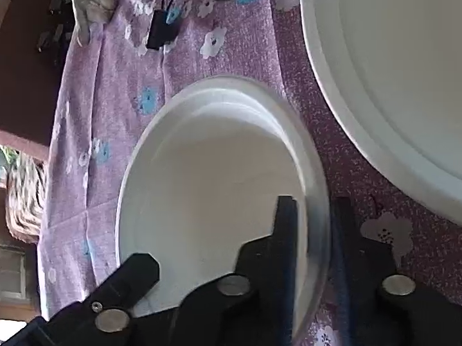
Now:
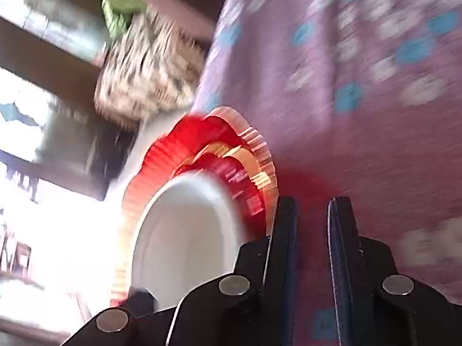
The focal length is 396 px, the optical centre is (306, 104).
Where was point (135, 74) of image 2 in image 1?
[34, 203]
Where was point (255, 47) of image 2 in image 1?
hidden
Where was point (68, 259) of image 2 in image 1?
out of view
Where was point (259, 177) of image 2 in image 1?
out of view
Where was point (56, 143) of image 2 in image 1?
out of view
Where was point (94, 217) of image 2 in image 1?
hidden
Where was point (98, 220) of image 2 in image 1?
hidden
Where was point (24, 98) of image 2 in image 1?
out of view
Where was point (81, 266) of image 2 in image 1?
out of view
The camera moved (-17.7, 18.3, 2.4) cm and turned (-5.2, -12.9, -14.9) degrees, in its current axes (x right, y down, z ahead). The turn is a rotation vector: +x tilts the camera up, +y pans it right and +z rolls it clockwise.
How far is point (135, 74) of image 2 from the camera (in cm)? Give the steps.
Same point in image 1: (34, 203)
Lens distortion: too large to triangulate
Depth by eye ≈ 194.4 cm
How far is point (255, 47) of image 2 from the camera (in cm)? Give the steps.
Same point in image 1: hidden, so can't triangulate
Depth by eye ≈ 35.8 cm
